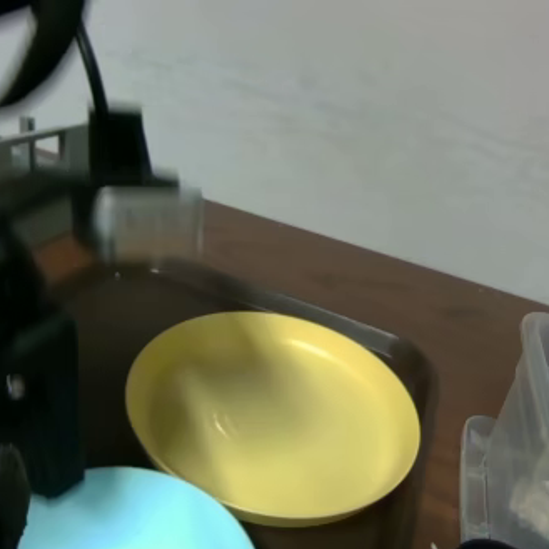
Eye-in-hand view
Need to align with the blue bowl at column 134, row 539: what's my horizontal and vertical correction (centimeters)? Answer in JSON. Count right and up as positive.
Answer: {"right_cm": -7.0, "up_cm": -13.0}
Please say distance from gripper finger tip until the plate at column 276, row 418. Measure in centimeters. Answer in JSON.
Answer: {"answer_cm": 26.0}
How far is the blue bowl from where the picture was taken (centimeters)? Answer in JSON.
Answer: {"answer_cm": 24.4}
